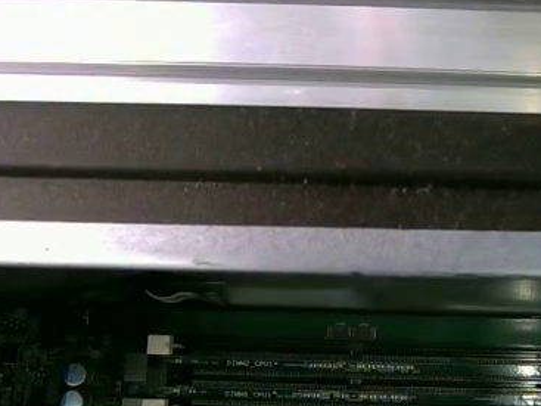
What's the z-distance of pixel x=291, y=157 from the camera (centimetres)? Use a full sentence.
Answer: In this image, the depth of pixel x=291, y=157 is roughly 6.4 centimetres.
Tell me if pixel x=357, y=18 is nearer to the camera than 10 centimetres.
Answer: No.
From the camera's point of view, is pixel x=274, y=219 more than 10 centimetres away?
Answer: No.
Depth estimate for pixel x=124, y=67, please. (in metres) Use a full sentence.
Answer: The camera is separated from pixel x=124, y=67 by 0.266 metres.
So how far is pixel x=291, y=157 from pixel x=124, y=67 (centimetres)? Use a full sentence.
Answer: In the real scene, pixel x=291, y=157 and pixel x=124, y=67 are separated by 22.0 centimetres, point to point.
